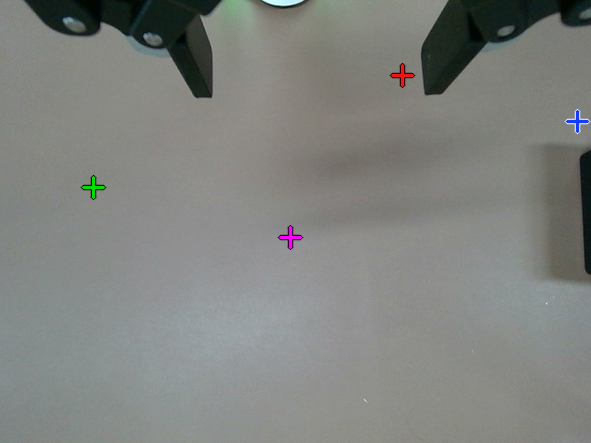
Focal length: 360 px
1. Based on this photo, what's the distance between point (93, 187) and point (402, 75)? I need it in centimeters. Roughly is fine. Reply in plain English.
Measured point to point, point (93, 187) and point (402, 75) are 61 cm apart.
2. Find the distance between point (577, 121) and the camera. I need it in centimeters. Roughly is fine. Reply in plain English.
The scene depth at point (577, 121) is 67 cm.
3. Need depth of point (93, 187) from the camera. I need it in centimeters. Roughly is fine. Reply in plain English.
The camera sees point (93, 187) at a depth of 63 cm.
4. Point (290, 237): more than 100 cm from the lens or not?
No
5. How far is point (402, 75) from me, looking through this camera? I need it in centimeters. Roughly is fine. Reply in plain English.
Seen from the camera, point (402, 75) lies at a depth of 68 cm.
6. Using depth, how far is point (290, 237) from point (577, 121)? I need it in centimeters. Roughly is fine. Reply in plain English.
The estimated distance from point (577, 121) to point (290, 237) is 59 cm.
